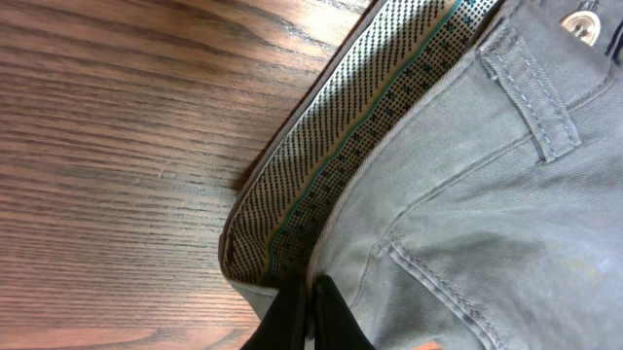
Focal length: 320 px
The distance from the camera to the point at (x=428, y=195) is 15.0 centimeters.
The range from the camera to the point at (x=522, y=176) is 15.5 centimeters.
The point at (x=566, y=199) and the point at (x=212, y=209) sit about 18.1 centimeters from each other.
